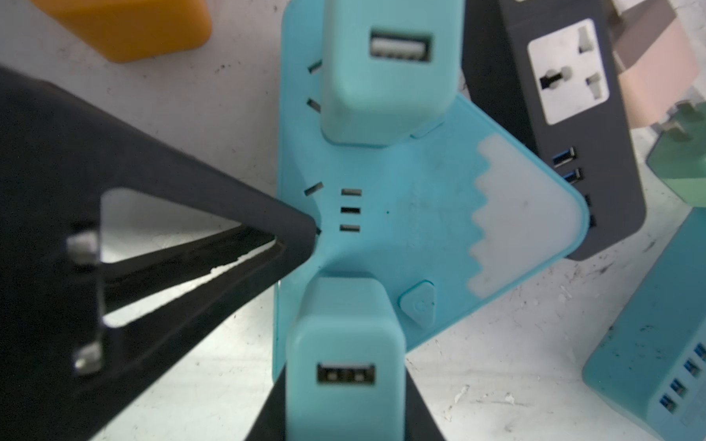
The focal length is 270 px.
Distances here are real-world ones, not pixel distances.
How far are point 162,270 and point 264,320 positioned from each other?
0.186ft

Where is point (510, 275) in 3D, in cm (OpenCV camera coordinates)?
(5.7, 1.9, 10.2)

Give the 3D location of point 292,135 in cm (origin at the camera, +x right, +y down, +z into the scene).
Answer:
(-2.3, -2.9, 9.7)

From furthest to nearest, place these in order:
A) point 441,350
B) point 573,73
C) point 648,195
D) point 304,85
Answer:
point 648,195, point 441,350, point 573,73, point 304,85

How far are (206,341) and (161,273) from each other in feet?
0.178

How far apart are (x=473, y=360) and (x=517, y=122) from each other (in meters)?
0.123

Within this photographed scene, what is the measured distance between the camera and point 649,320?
165 millimetres

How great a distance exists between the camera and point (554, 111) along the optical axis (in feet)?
0.391

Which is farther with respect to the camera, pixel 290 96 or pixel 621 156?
pixel 621 156

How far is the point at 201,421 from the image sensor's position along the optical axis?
130mm

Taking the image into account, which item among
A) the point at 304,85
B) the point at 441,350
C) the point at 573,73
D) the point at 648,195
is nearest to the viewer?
the point at 304,85

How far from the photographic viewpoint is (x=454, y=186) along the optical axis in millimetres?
99

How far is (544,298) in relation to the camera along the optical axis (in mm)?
165

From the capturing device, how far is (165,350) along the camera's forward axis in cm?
6.0

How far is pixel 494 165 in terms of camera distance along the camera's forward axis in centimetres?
9.8

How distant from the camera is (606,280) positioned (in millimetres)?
173

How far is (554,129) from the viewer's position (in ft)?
0.395

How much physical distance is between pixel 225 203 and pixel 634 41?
19.0 centimetres

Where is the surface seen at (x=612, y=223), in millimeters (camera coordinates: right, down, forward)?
(120, 1, 130)

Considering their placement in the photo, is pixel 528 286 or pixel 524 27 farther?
pixel 528 286

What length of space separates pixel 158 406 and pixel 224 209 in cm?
12.2

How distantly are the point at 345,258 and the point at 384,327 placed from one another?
4.2 centimetres

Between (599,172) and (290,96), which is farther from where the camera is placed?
(599,172)
